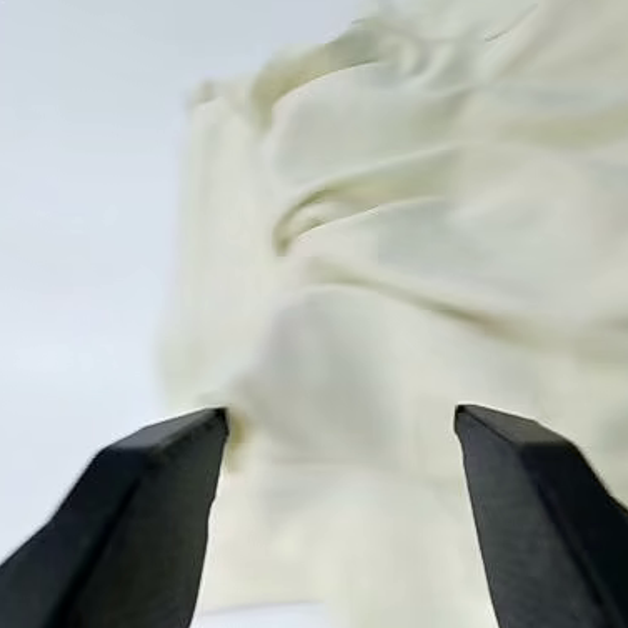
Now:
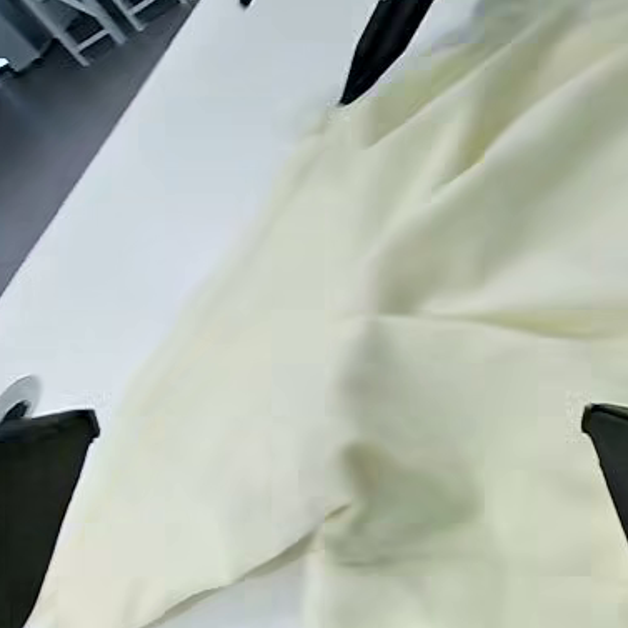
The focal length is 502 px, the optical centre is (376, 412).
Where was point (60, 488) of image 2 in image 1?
on the gripper
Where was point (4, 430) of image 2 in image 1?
on the gripper
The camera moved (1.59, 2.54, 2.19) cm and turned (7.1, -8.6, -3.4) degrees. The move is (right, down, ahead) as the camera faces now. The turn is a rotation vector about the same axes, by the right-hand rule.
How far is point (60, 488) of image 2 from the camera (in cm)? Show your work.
Match in image 1: it moves with the camera, so can't triangulate
Depth ~ 8.8 cm
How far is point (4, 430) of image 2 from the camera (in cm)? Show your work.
Match in image 1: it moves with the camera, so can't triangulate
Depth ~ 7.4 cm
